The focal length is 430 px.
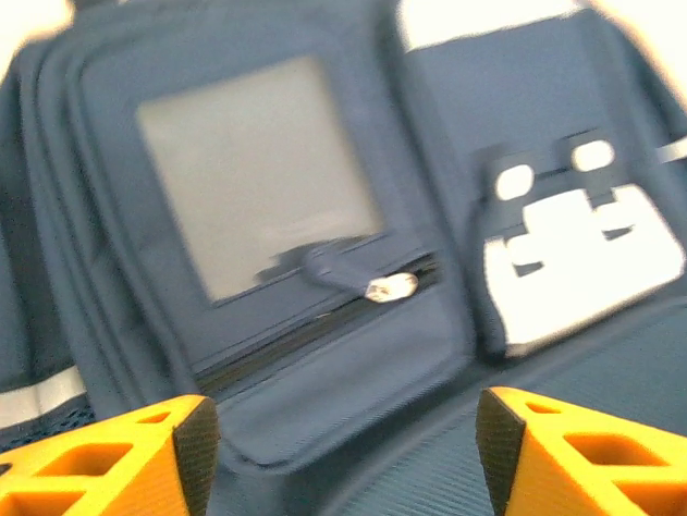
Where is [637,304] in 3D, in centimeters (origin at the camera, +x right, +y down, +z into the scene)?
(14.7, 2.3, 21.1)

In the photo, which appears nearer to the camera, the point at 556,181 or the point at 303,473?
the point at 303,473

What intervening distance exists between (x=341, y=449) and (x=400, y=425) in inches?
1.00

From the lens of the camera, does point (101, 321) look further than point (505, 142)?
No

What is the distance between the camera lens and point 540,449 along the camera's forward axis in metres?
0.066

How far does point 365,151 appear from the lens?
182 mm

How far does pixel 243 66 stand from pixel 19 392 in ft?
0.501

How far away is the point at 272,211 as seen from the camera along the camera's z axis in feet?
0.561

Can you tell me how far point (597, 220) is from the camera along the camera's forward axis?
216 millimetres

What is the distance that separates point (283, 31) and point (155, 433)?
0.170 m

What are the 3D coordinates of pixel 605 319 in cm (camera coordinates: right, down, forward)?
(12.6, 2.9, 20.3)

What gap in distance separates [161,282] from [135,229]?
2.2cm

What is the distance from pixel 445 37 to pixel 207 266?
0.510 ft

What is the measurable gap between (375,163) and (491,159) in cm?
5.6

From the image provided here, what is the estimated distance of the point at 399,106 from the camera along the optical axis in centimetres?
18.8

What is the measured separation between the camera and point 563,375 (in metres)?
0.177

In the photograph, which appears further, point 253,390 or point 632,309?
point 632,309

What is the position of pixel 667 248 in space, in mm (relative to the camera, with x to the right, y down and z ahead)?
(172, -5, 224)

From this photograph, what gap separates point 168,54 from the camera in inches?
6.53

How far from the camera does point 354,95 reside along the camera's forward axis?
0.607 feet

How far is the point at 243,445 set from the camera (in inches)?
5.69
